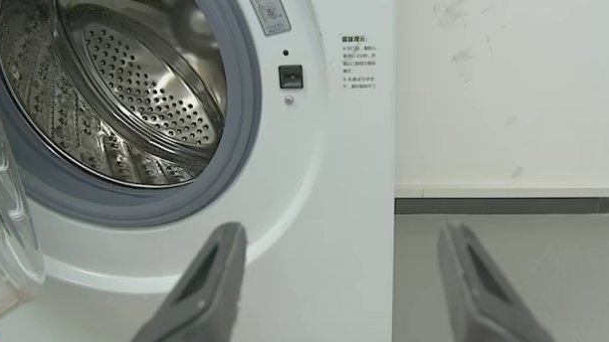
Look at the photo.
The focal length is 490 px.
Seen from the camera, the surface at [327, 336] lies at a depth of 59.2 centimetres.
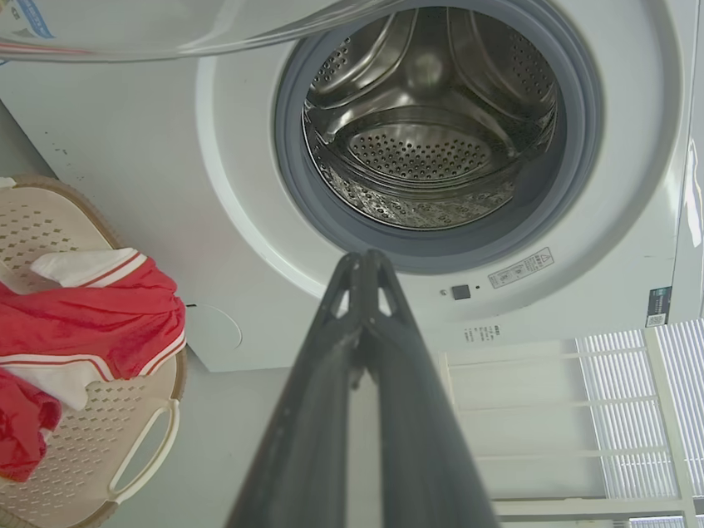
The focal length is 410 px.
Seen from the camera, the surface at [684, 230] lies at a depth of 42.6 centimetres.
